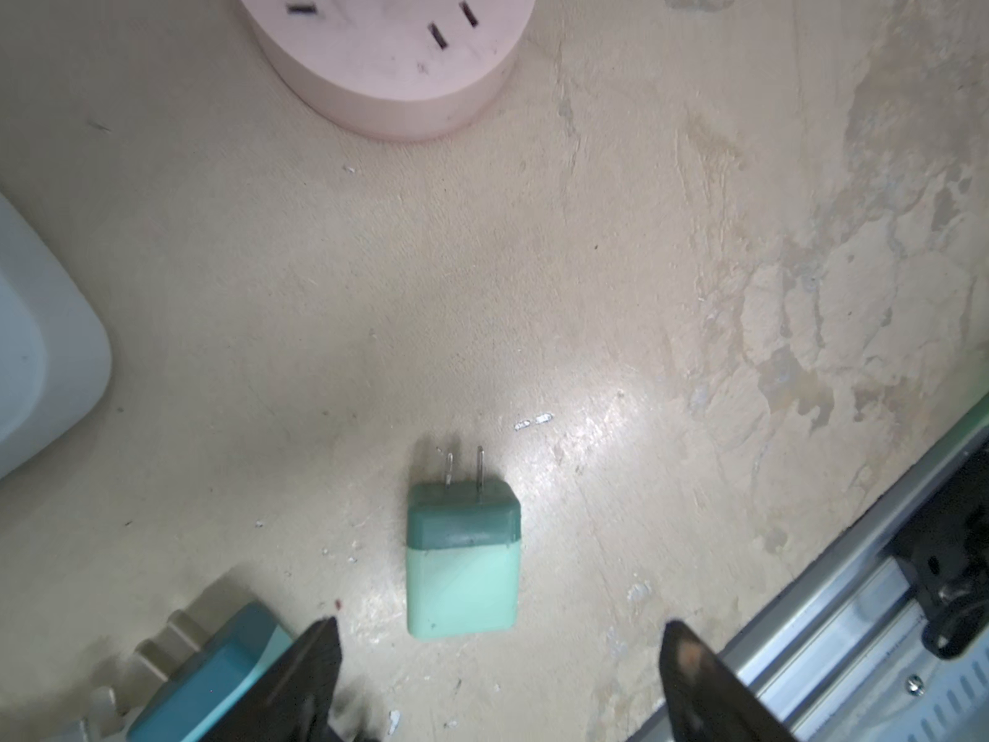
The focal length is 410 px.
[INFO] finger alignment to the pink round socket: Left 30 mm, up 105 mm.
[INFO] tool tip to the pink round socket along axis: 93 mm.
